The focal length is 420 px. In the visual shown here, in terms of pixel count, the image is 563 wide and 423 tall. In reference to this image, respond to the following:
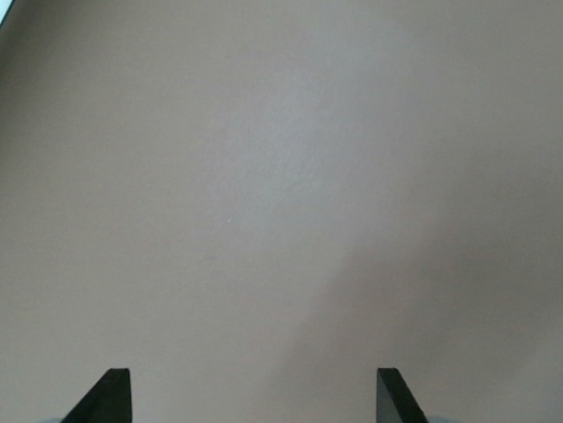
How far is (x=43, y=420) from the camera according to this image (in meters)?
0.50

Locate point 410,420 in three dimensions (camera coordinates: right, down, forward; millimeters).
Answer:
(36, 58, 113)

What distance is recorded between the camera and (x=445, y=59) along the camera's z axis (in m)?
0.43

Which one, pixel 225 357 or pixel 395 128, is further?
pixel 225 357

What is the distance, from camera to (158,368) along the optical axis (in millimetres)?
484

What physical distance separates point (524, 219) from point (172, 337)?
1.329ft

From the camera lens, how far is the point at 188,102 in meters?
0.47

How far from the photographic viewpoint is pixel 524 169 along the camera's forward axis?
1.400 feet

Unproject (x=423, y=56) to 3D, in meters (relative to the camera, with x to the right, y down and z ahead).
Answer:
(0.148, -0.162, 0.436)

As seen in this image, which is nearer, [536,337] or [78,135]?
[536,337]

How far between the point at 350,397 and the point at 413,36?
0.40m

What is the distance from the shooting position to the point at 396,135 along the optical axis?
0.44 meters

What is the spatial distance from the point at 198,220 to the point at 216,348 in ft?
0.48

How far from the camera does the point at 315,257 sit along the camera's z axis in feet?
1.50

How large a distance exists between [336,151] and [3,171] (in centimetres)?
39.6

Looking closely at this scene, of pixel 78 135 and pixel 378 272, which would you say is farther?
pixel 78 135

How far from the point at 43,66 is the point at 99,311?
0.30 metres

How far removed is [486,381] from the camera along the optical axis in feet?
1.44

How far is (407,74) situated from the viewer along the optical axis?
0.44 metres

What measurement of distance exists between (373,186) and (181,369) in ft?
0.99

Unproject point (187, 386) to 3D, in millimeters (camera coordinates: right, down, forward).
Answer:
(-109, 204, 480)
